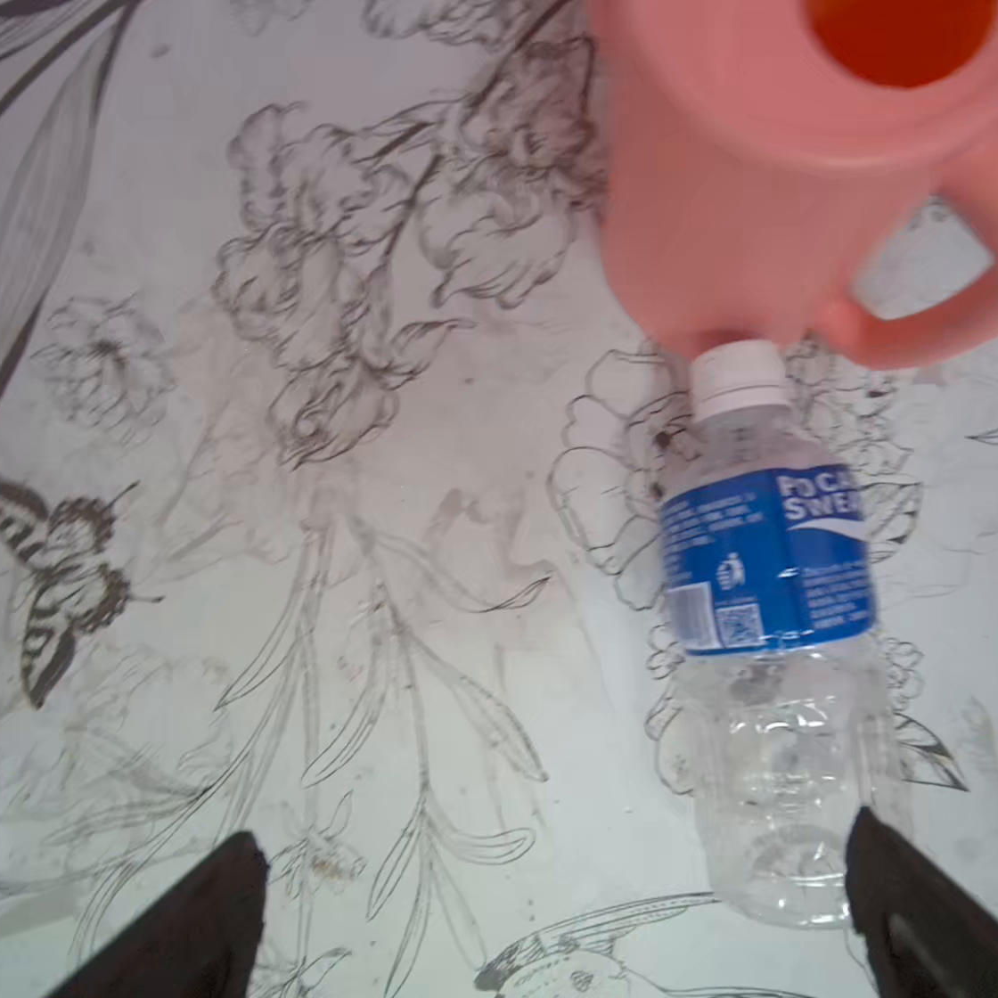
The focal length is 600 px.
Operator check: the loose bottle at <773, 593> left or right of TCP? Right.
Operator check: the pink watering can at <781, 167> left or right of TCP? Right.
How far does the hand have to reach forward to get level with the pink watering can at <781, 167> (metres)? 0.078 metres.
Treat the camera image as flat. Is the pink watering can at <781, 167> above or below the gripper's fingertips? Above.
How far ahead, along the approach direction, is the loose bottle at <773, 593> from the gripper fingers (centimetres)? 8.5 centimetres.
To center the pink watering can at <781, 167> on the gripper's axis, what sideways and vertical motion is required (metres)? Right 0.045 metres / up 0.094 metres.
